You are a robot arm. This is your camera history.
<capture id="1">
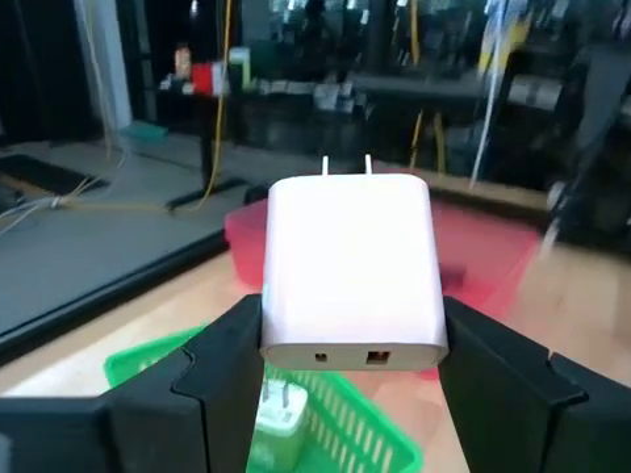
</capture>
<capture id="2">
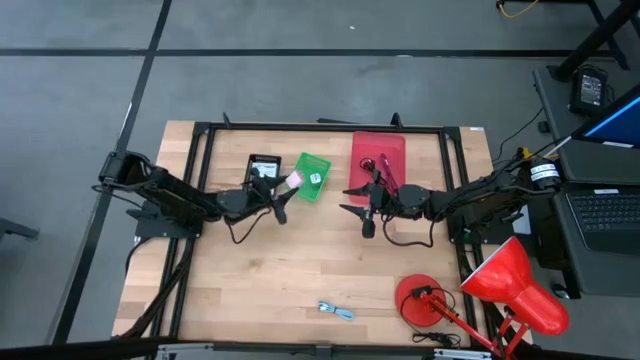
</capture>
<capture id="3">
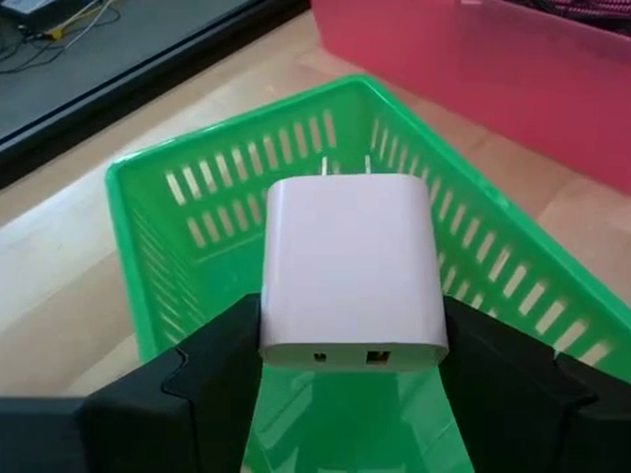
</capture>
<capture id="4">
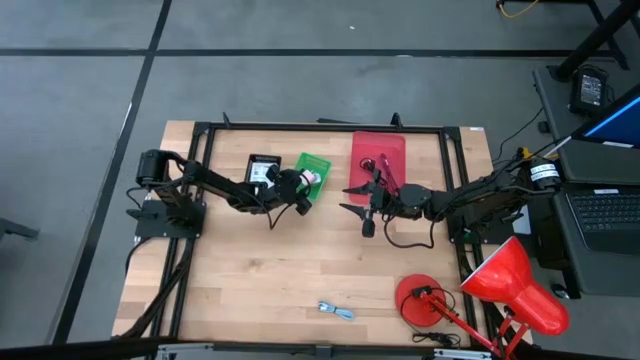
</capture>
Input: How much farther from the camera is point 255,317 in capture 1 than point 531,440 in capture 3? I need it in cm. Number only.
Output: 3.1
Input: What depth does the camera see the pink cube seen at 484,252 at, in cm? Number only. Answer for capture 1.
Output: 44.0
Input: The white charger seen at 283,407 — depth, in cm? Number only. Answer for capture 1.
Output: 23.6
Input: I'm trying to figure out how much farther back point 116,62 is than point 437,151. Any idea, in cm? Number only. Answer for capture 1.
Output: 155.7
